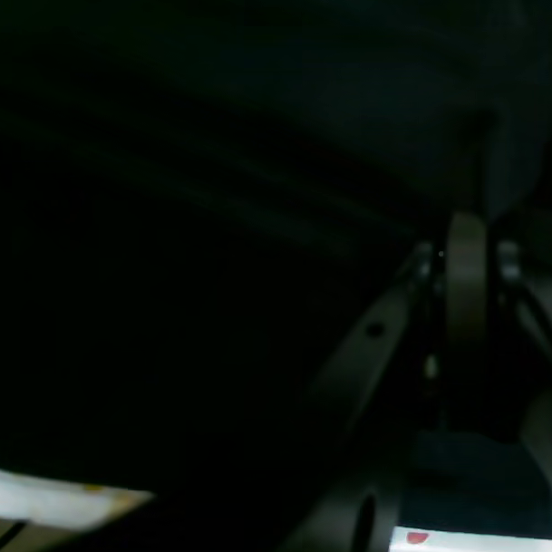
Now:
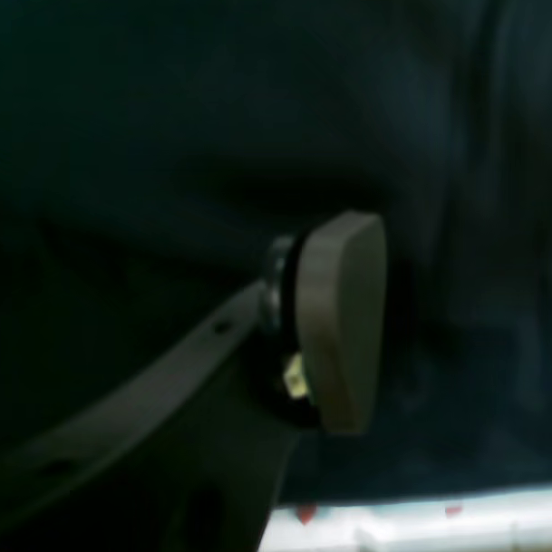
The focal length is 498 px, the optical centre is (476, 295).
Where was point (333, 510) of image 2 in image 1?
hidden
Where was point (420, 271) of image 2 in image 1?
hidden
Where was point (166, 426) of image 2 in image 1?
on the gripper
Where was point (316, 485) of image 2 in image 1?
hidden
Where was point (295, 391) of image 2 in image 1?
on the gripper
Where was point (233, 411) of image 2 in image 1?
on the gripper
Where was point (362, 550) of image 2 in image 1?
out of view
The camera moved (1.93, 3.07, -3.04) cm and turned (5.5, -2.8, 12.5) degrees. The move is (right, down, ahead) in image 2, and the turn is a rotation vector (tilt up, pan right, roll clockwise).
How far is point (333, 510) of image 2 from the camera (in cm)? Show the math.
Same point in image 1: hidden, so can't triangulate
Depth ≈ 21.4 cm
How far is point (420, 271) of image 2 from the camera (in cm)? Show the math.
Same point in image 1: hidden, so can't triangulate
Depth ≈ 20.1 cm
